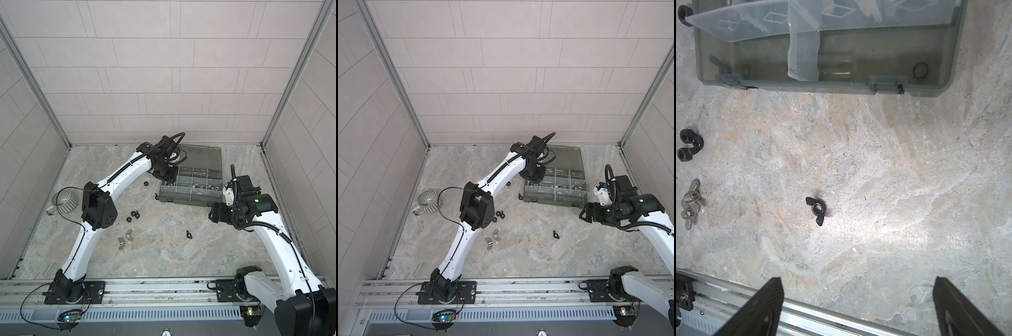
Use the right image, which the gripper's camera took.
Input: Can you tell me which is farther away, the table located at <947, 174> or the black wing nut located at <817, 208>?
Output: The black wing nut.
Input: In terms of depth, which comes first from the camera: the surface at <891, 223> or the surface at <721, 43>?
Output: The surface at <891, 223> is closest.
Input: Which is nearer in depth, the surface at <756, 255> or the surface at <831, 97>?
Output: The surface at <831, 97> is nearer.
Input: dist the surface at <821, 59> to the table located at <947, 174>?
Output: Around 19.8 cm, point to point.
